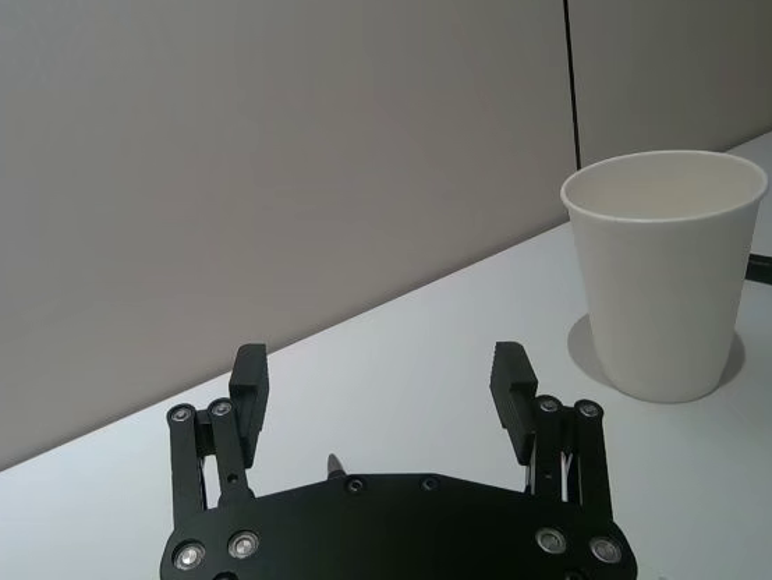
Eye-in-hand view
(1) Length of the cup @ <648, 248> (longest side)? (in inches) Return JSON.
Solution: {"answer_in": 5}
